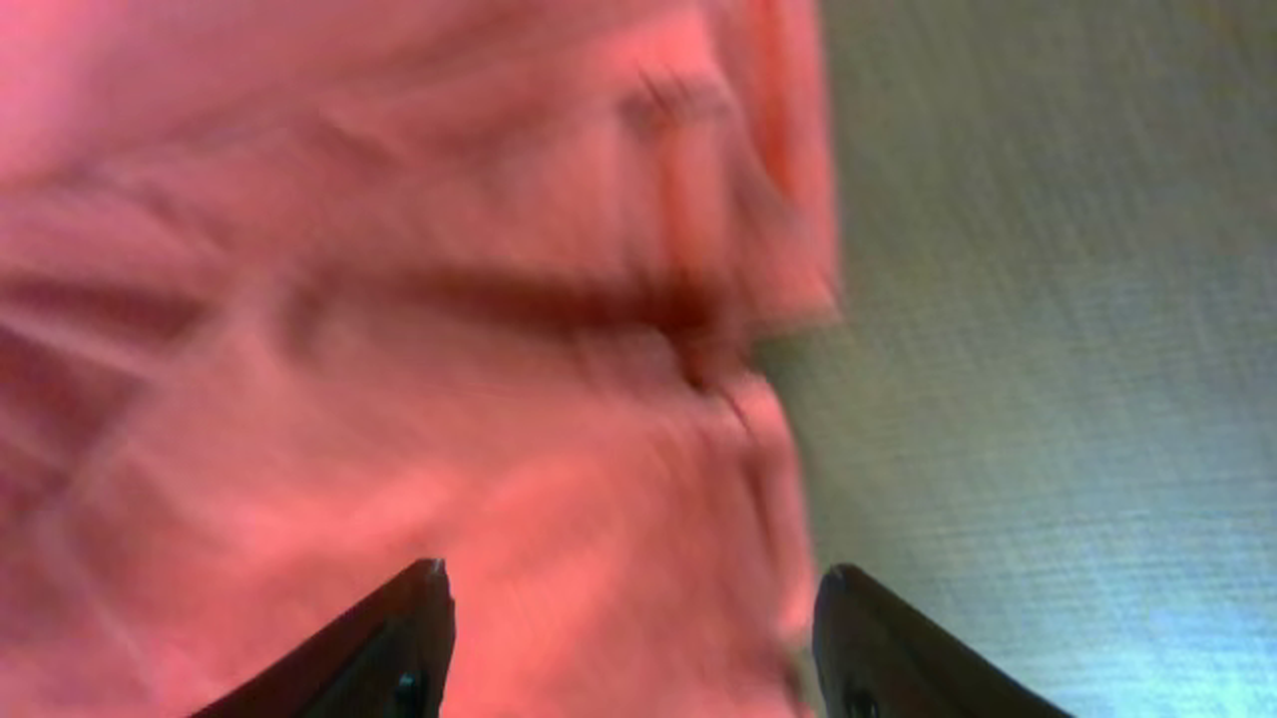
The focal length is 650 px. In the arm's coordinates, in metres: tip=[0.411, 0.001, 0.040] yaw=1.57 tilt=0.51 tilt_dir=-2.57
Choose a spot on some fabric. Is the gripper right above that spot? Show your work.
Fabric: pixel (268, 365)
Where the gripper would land: (700, 513)
Offset right in the picture ≈ -0.123 m
Offset up in the picture ≈ 0.032 m
Picture right, in the arm's axes = (cos(yaw), sin(yaw)) = (cos(1.57), sin(1.57)) = (0.001, 1.000)
Picture up, in the arm's axes = (-sin(yaw), cos(yaw)) = (-1.000, 0.001)
Move = offset right * picture right + offset up * picture up = -0.123 * (0.001, 1.000) + 0.032 * (-1.000, 0.001) = (-0.032, -0.123) m
Target = tip + move = (0.411, 0.001) + (-0.032, -0.123) = (0.379, -0.122) m
Length of the move = sqrt((-0.032)^2 + (-0.123)^2) = 0.127 m
Lined up (within 0.02 m)? 0.127 >= 0.02, so no
